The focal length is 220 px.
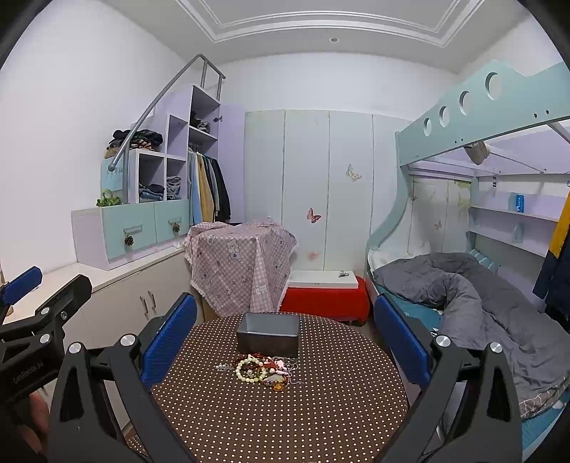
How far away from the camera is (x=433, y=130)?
984 millimetres

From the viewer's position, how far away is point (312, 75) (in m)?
1.681

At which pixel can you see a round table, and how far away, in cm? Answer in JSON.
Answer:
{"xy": [278, 420], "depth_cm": 27.5}

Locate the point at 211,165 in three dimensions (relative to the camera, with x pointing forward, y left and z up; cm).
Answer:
(163.0, 57.0, 53.2)

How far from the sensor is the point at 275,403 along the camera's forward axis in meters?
0.317

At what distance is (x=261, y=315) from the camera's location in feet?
1.765

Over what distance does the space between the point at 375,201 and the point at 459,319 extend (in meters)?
1.316

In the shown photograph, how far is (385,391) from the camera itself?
318mm

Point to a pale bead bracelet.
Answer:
(249, 370)

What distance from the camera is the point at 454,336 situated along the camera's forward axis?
0.586m

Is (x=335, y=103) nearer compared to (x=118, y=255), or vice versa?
(x=118, y=255)

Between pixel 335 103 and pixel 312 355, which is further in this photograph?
pixel 335 103

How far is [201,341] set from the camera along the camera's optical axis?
0.499 metres

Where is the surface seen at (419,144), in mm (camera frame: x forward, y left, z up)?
(1216, -933, 602)

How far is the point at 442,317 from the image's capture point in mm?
857

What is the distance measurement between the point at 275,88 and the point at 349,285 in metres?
1.865

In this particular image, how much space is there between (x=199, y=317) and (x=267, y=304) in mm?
553

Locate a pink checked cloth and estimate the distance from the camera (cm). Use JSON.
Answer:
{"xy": [242, 264], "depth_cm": 126.8}

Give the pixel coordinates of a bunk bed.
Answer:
(515,98)

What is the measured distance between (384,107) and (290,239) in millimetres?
1500

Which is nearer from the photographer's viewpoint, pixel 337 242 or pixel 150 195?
pixel 150 195

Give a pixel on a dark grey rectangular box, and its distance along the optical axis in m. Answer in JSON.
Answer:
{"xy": [269, 338], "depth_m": 0.448}
